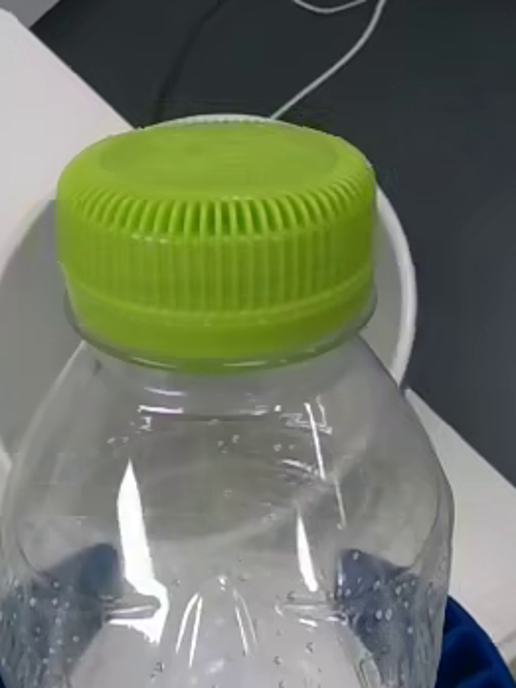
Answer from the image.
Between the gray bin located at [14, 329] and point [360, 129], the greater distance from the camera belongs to point [360, 129].
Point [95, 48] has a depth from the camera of 1.81 meters.
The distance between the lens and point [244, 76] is 1.65 meters.
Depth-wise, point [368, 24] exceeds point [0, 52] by 0.82 meters.
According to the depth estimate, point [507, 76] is 1.46 meters from the camera.
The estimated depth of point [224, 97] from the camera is 1.64 meters.
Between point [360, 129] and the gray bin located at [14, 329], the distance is 1.23 meters.
